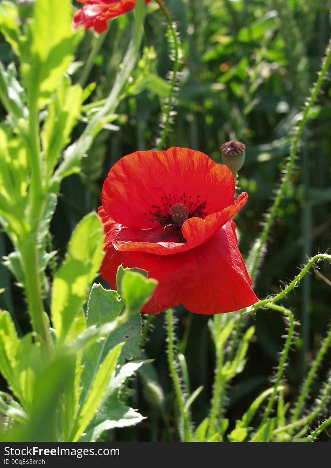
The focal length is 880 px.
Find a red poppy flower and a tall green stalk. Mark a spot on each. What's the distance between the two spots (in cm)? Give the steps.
Red poppy flower: at (175, 229), depth: about 44.3 cm
Tall green stalk: at (176, 381), depth: about 44.8 cm
Difference in the image plane: about 7.8 cm
Depth difference = 44.8 - 44.3 = 0.5 cm
Straight-line distance = sqrt(difference in the image plane^2 + depth difference^2) = sqrt(7.8^2 + 0.5^2) = 7.8 cm
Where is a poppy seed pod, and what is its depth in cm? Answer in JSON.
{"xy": [233, 155], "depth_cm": 44.6}
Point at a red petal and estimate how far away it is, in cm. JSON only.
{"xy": [191, 275], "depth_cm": 38.5}
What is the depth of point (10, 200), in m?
0.304
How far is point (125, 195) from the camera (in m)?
0.424
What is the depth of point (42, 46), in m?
0.290
